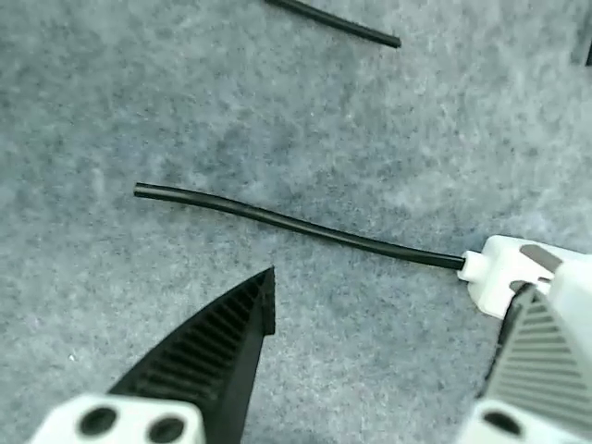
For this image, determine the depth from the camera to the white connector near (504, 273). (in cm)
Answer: 14.8 cm.
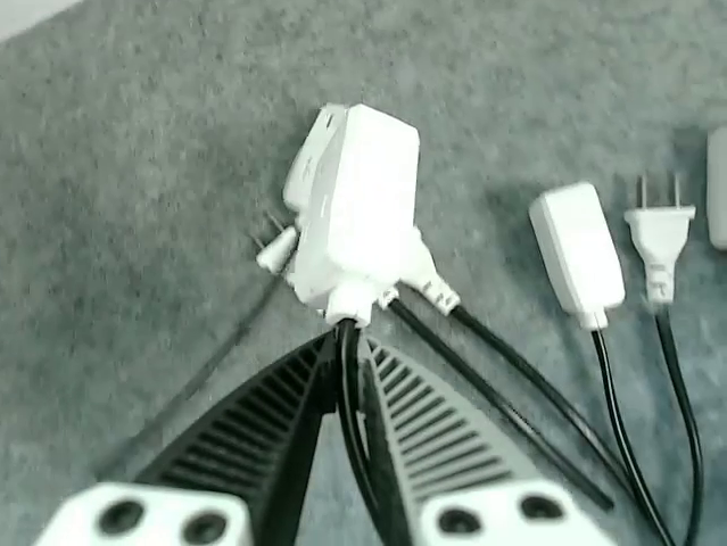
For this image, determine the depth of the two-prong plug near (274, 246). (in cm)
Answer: 23.5 cm.
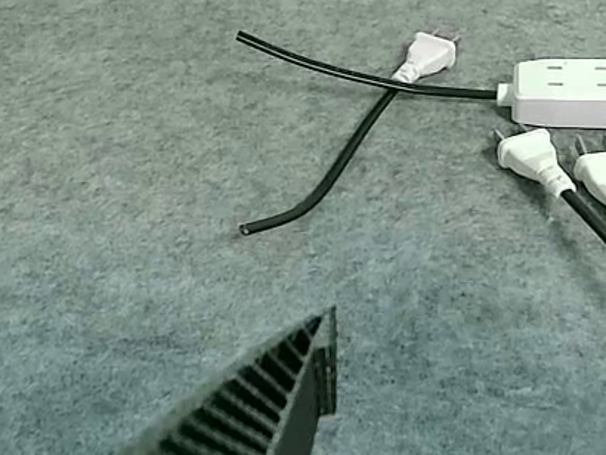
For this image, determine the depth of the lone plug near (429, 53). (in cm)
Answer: 33.4 cm.
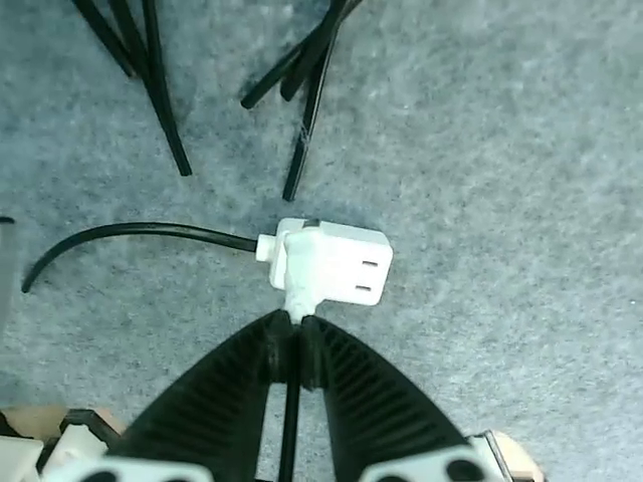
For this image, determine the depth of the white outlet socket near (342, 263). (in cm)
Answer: 18.7 cm.
